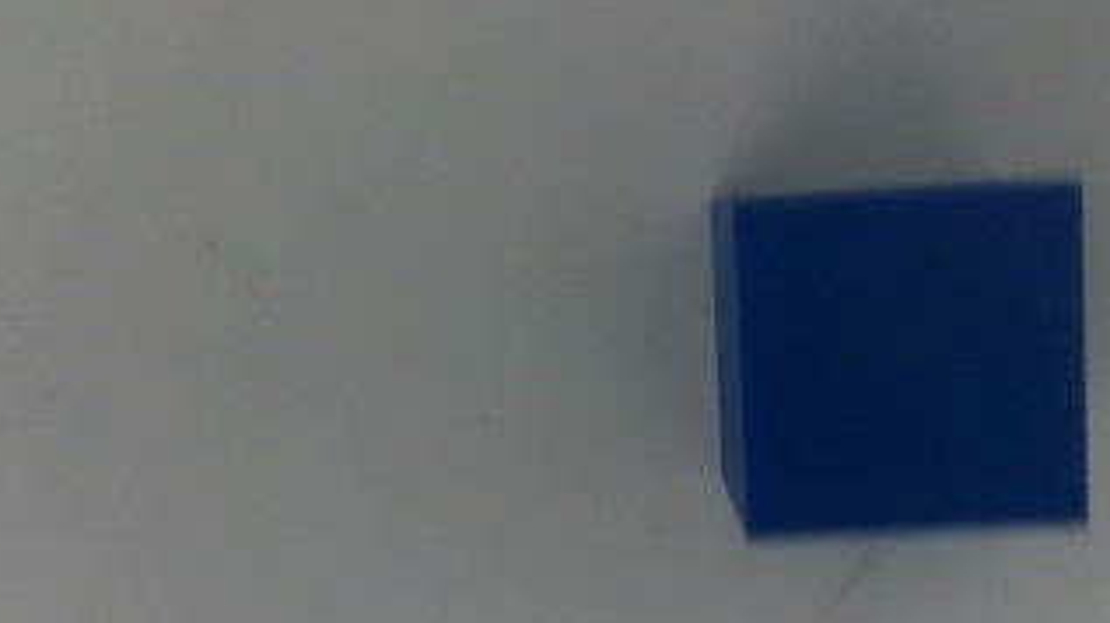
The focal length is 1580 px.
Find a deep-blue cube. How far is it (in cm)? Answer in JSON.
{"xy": [905, 351], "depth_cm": 23.0}
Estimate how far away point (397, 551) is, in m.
0.290
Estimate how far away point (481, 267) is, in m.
0.284
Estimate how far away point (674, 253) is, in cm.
28.2
